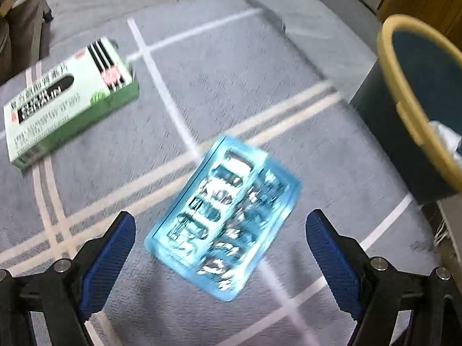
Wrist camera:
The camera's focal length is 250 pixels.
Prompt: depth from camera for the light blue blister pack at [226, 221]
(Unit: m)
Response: About 0.151 m

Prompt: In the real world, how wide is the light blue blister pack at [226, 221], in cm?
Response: About 6.8 cm

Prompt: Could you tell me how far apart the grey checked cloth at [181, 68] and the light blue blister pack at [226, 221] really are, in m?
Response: About 0.137 m

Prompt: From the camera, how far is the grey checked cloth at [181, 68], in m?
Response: About 0.210 m

